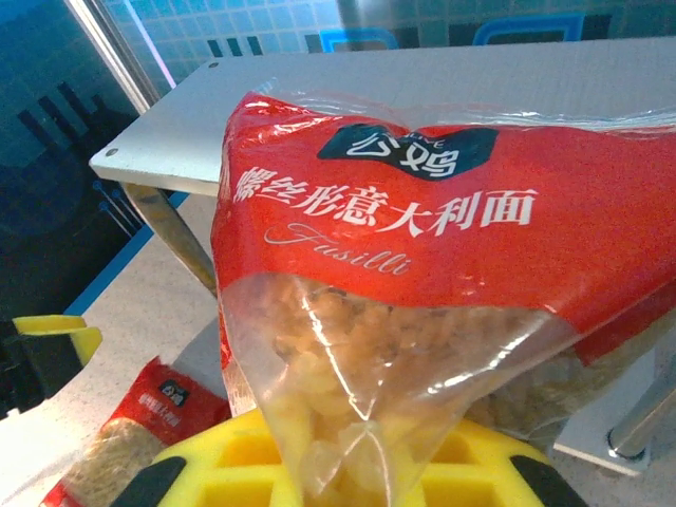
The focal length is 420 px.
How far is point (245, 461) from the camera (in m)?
0.064
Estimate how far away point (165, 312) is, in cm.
71.5
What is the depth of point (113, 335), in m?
0.710
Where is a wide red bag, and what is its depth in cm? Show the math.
Location: (402, 268)
Endpoints: (219, 294), (639, 328)
Apparent size = sqrt((639 - 219)^2 + (328 - 294)^2) = 421 px
Physical size: about 8.5 cm
Depth = focal length * physical size / apparent size = 420 * 8.5 / 421 = 8.5 cm
